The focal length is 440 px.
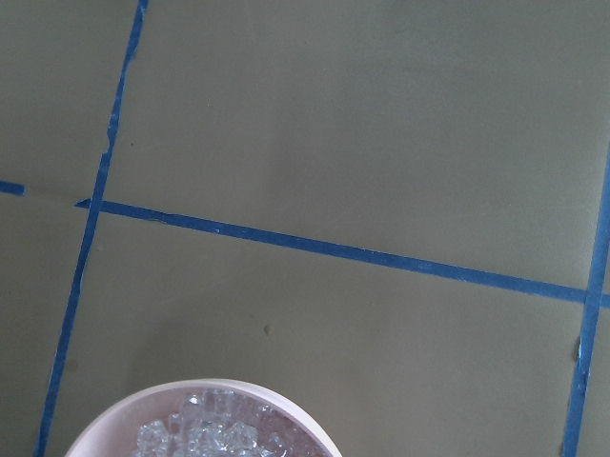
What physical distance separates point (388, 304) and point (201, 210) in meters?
0.17

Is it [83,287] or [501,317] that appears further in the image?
[83,287]

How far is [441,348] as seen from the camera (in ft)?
1.09

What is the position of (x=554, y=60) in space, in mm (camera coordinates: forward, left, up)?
(340, -192, 129)

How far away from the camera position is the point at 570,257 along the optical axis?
1.070 feet

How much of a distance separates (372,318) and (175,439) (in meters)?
0.17

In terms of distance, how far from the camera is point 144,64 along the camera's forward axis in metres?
0.39

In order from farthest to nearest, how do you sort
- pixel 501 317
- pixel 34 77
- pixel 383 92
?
pixel 34 77, pixel 383 92, pixel 501 317

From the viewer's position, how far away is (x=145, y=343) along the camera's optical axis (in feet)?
1.20

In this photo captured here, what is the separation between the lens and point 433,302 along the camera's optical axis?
337mm

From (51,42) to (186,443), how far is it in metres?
0.37

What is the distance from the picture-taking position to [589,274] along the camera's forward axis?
32.3cm

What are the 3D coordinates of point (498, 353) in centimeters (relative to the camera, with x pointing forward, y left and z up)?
(32.7, -14.3, -9.4)

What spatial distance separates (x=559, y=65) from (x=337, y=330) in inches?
10.55

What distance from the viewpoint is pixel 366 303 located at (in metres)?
0.34

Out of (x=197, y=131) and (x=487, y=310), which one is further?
(x=197, y=131)

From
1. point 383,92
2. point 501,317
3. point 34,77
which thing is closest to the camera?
point 501,317

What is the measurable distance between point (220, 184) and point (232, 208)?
24 mm

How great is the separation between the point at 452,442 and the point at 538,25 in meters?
0.33

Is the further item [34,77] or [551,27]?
[34,77]

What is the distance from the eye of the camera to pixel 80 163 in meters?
0.39

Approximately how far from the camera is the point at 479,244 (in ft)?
1.10

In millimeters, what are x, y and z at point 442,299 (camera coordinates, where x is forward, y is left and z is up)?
(336, -104, -55)
